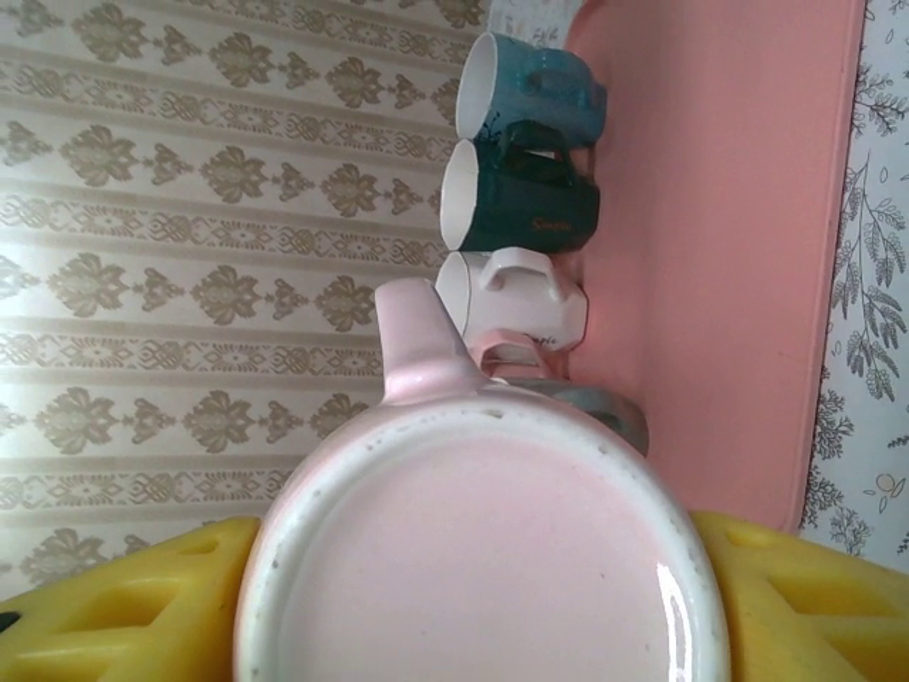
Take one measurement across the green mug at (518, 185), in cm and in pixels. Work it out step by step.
True size: about 12.3 cm
Edge pixels: (444, 185), (597, 187)
Size in the image = sqrt((597 - 444)^2 + (187 - 185)^2) = 153 px
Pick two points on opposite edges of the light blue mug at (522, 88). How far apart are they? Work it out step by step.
True size: about 11.8 cm
Edge pixels: (460, 85), (605, 94)
Size in the image = sqrt((605 - 460)^2 + (94 - 85)^2) = 145 px
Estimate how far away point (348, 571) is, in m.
0.065
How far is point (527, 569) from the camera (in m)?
0.068
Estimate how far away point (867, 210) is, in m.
0.246
